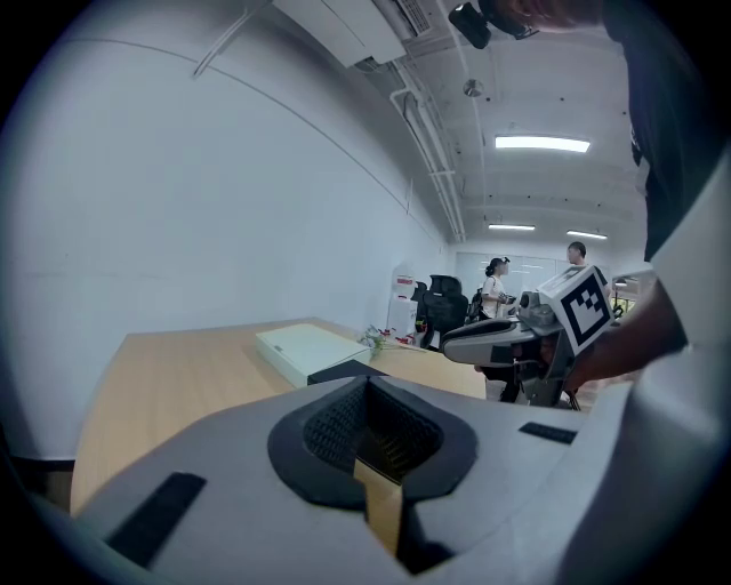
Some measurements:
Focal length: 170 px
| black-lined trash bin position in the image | Can't see any black-lined trash bin. |
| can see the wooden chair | No. |
